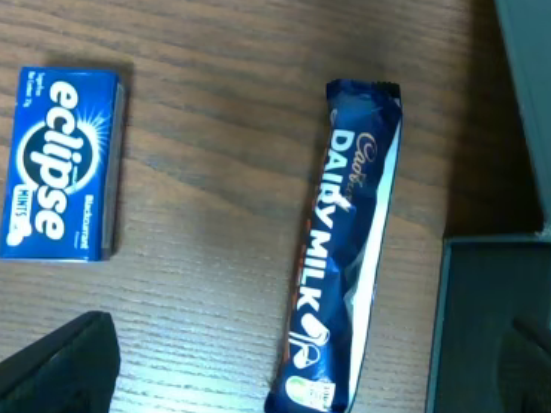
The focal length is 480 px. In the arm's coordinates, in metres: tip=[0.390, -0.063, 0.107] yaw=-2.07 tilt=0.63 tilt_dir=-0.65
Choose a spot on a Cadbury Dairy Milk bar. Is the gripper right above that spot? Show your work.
Cadbury Dairy Milk bar: at (345, 274)
Where the gripper would land: (271, 288)
Offset right in the image ≈ 0.027 m
Offset up in the image ≈ 0.008 m
Image right, in the arm's axes = (cos(yaw), sin(yaw)) = (cos(-2.07), sin(-2.07)) = (-0.479, -0.878)
Image up, in the arm's axes = (-sin(yaw), cos(yaw)) = (0.878, -0.479)
Move = offset right × image right + offset up × image up = 0.027 × (-0.479, -0.878) + 0.008 × (0.878, -0.479) = (-0.006, -0.028) m
Goal = tip + move = (0.390, -0.063) + (-0.006, -0.028) = (0.384, -0.091) m
Distance to move = √((-0.006)² + (-0.028)²) = 0.029 m
Lined up (within 0.02 m)? 0.029 ≥ 0.02, so no
